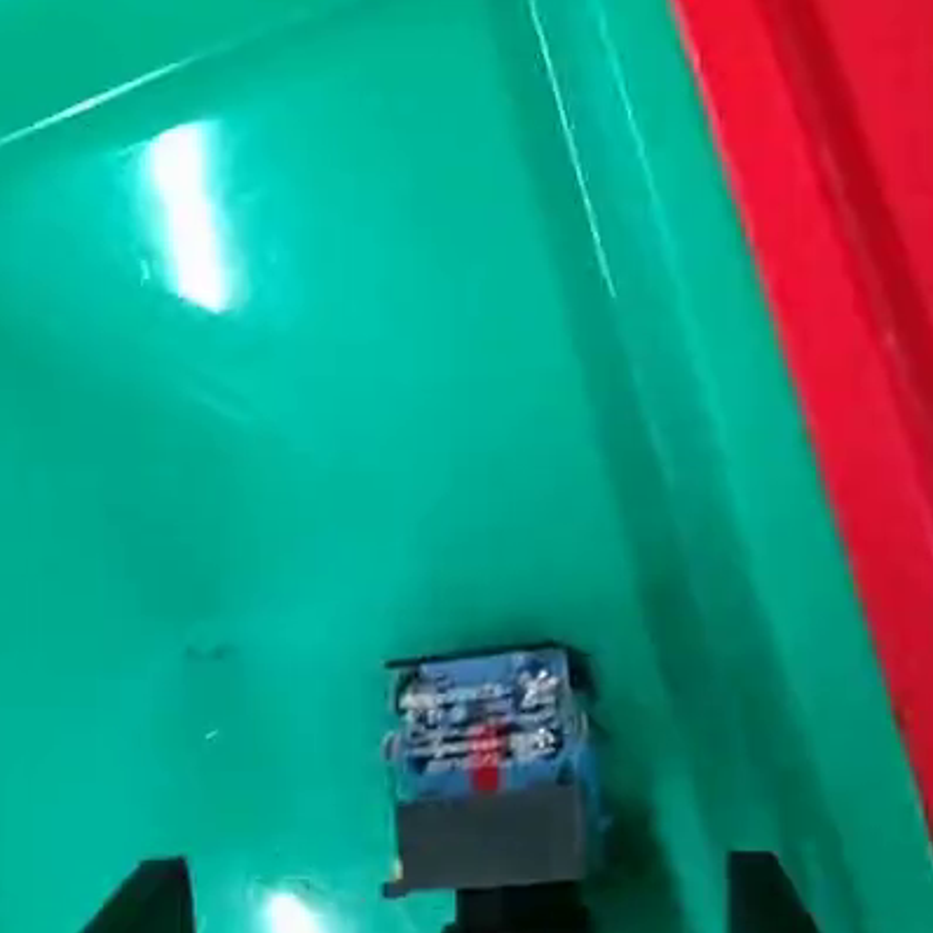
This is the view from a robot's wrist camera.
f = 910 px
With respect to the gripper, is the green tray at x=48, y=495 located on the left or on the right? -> left
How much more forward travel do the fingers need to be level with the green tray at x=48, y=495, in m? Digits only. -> 0.070
